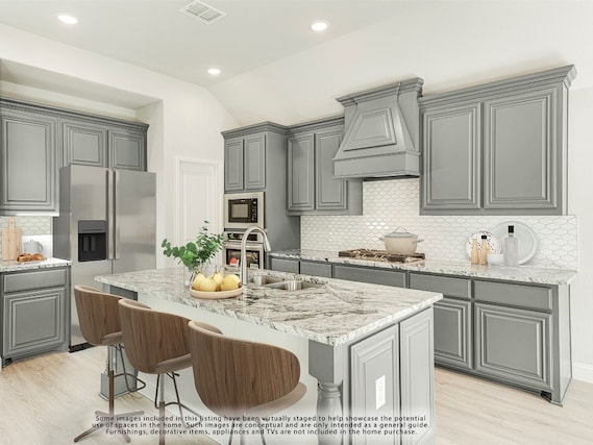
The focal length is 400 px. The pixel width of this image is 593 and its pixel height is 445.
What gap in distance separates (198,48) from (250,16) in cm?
91

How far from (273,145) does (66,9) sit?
252cm

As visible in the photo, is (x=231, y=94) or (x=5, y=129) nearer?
(x=5, y=129)

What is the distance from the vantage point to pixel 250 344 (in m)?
1.43

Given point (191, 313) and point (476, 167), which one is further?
point (476, 167)

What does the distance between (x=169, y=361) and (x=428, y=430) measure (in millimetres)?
1516

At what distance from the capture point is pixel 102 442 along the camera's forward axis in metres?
2.39

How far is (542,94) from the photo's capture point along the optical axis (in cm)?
322

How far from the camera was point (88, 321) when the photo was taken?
7.73ft

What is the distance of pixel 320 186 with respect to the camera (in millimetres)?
4809

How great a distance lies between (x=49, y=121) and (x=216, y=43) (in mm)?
1977

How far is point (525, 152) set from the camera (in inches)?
130

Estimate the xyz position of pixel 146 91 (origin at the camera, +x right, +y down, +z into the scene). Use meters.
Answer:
(-1.80, -1.58, 4.70)

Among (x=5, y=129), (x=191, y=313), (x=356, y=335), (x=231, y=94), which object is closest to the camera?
(x=356, y=335)

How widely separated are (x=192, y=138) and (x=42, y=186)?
6.10ft

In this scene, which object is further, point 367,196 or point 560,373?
point 367,196

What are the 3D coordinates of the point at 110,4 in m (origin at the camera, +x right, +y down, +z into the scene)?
(-1.56, -1.83, 3.27)

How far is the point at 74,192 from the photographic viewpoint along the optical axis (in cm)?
397

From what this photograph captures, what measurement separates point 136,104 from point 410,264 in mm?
3917

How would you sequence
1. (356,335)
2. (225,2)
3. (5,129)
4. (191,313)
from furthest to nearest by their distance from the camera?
(5,129) → (225,2) → (191,313) → (356,335)

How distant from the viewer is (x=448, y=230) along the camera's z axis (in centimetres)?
409

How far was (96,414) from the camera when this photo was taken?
257 centimetres

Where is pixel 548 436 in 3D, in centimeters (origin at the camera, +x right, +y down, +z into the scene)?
(156, 133, 251)
